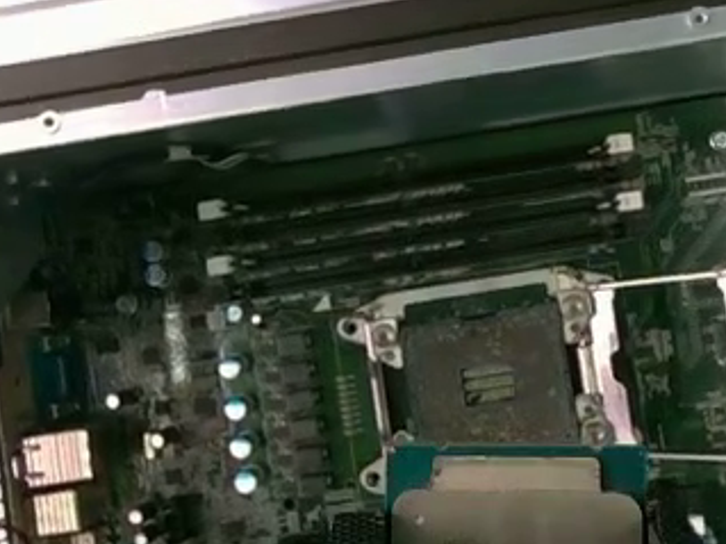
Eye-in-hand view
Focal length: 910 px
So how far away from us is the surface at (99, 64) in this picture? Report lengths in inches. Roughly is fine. Roughly 8in.
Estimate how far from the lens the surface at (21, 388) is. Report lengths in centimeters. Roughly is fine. Its depth is about 33cm.
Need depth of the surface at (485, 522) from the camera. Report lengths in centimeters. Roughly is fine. About 15cm.
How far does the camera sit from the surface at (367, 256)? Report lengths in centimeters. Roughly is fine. Close to 34cm.
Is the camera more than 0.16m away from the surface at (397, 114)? Yes
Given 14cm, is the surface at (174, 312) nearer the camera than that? No
